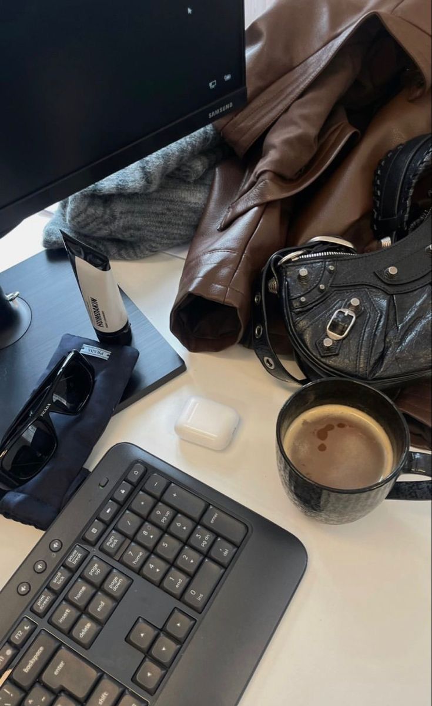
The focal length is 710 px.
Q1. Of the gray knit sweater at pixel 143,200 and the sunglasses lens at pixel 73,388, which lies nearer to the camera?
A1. sunglasses lens

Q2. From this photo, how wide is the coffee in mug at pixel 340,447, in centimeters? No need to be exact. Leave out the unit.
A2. 9

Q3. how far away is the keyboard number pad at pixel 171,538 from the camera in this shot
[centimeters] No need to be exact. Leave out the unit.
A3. 55

